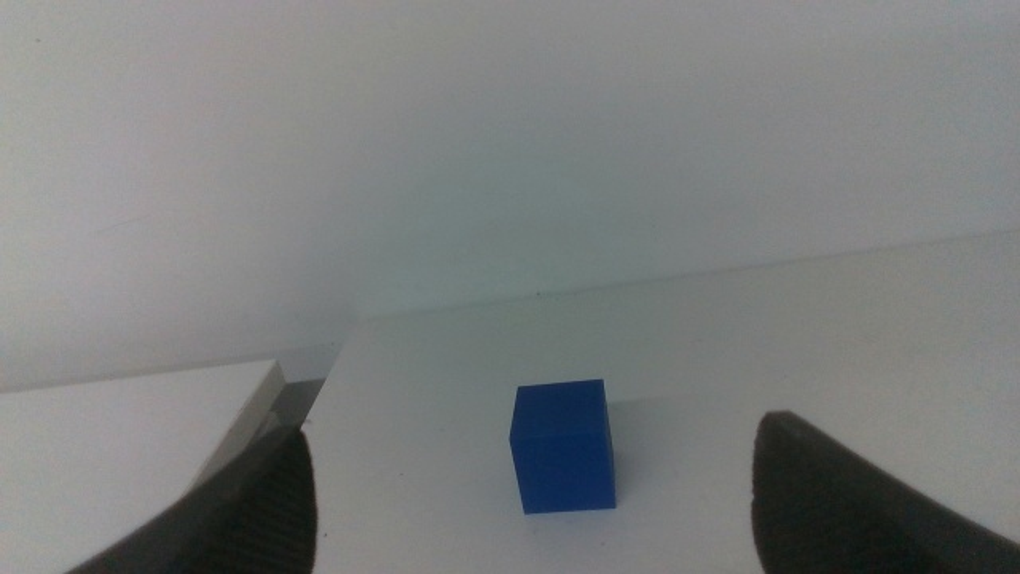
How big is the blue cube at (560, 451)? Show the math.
Real size: about 7.0 cm
Endpoints: (555, 383), (566, 511)
Size in the image = sqrt((566 - 555)^2 + (511 - 383)^2) = 128 px
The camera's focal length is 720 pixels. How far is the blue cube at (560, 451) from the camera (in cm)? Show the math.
Depth = focal length * real size / size in the image = 720 * 7.0 / 128 = 39.4 cm
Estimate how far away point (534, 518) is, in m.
0.392
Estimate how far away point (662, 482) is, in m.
0.400
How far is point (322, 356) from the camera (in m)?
0.688
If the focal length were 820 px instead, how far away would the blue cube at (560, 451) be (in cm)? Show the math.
Depth = focal length * real size / size in the image = 820 * 7.0 / 128 = 44.8 cm
